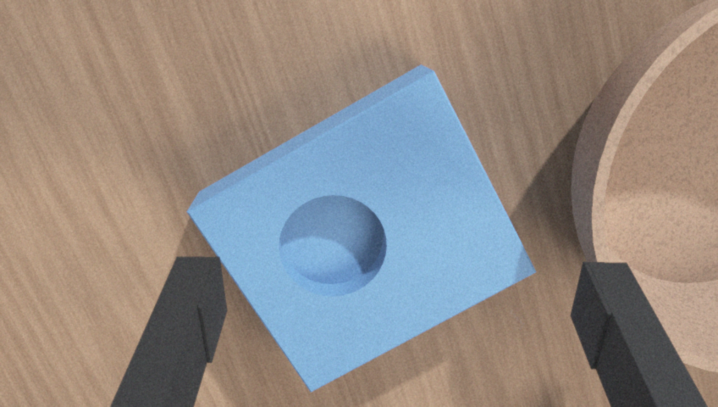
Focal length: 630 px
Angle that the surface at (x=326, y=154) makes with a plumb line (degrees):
90°
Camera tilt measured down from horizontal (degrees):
73°
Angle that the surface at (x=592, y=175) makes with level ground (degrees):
89°
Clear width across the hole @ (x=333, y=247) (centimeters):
3 centimetres
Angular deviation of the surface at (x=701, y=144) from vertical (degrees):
90°
